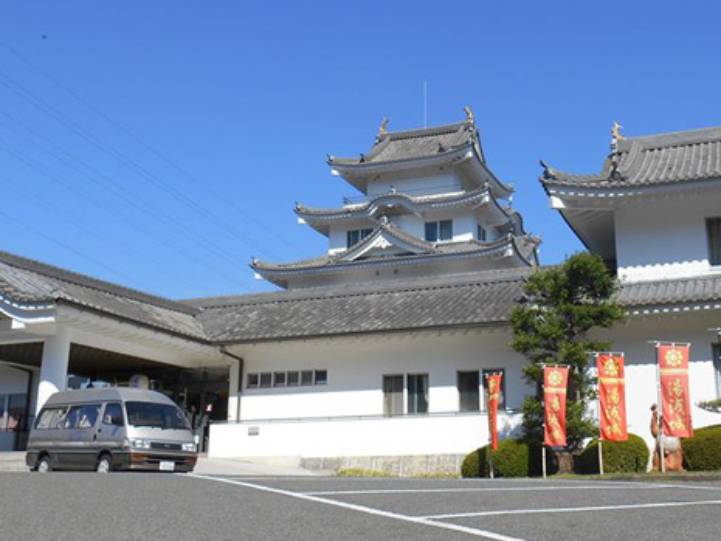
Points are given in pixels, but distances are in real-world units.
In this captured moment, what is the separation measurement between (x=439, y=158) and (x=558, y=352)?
71.3ft

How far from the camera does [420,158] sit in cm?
3924

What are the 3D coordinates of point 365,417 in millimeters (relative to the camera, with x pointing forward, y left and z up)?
(21511, -119, -3838)

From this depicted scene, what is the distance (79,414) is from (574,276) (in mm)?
11184

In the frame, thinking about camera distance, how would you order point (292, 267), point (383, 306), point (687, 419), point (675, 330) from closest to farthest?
1. point (687, 419)
2. point (675, 330)
3. point (383, 306)
4. point (292, 267)

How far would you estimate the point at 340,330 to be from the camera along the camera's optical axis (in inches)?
882

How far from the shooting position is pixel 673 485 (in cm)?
1267

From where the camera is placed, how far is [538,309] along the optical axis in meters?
19.0

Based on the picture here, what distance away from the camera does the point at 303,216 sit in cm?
4053

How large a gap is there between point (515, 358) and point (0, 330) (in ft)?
43.0

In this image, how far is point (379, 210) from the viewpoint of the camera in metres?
38.9

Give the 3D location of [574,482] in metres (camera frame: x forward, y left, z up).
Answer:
(13.55, -3.48, -3.46)

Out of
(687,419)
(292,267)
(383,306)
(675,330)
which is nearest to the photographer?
(687,419)

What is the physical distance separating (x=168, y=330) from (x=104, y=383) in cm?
575

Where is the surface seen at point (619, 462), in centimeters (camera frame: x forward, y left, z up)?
(1764, -546, -406)

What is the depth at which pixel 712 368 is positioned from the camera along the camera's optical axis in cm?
1893

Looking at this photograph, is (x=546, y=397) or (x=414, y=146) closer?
(x=546, y=397)

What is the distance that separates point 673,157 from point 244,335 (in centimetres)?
1301

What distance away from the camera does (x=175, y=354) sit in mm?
23845

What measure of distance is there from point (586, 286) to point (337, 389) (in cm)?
761

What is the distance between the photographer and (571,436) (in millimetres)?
17987

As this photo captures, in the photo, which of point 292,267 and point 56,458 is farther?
point 292,267

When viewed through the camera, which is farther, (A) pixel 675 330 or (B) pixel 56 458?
(A) pixel 675 330
